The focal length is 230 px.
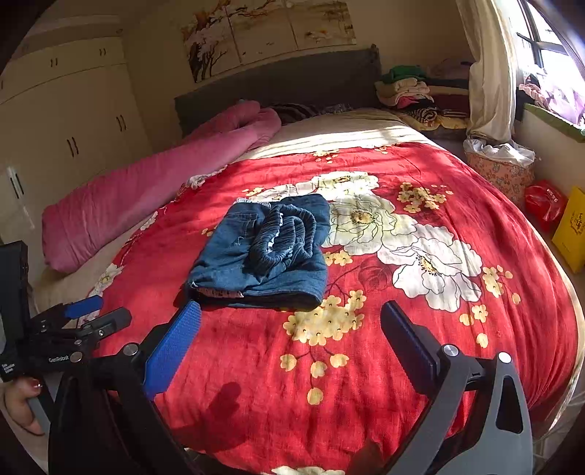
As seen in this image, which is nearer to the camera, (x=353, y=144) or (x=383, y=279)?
(x=383, y=279)

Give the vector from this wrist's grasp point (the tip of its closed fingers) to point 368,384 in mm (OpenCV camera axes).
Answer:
(68, 91, 32)

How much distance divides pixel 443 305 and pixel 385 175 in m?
0.335

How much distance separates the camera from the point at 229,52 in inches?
66.03

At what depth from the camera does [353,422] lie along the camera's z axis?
142mm

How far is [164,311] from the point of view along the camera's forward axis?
28.1 centimetres

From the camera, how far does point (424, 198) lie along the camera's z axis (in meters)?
0.347

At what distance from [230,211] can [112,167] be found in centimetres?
259.3

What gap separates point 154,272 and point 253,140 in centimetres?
86.0

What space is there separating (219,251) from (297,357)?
15.8 centimetres

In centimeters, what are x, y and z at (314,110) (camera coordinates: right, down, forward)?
(19.9, -104.9, 159.4)

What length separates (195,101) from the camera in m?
1.914

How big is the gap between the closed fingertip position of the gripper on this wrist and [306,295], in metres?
0.115

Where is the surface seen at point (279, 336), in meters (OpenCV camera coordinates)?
(-0.012, 0.102, 0.224)

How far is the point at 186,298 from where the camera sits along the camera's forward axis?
11.48 inches

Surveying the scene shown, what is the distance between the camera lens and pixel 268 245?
25.1 cm

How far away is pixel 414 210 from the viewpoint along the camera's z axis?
342mm

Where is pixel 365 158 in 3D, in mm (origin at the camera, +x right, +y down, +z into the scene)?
(208, -226, 566)

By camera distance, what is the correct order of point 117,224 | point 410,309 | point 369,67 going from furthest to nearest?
point 369,67 → point 117,224 → point 410,309

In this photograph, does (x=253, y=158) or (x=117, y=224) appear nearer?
(x=117, y=224)

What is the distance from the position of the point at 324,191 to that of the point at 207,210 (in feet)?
0.868

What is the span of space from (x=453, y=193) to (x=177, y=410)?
0.543 metres

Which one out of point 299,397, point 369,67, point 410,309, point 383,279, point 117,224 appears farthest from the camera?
point 369,67

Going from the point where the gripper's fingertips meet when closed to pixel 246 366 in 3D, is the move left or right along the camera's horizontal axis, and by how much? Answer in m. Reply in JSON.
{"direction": "left", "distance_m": 0.046}

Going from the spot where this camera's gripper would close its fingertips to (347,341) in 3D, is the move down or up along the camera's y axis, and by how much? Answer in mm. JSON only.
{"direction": "down", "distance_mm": 63}

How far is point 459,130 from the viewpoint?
1.125m

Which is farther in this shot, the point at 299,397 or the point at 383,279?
the point at 383,279
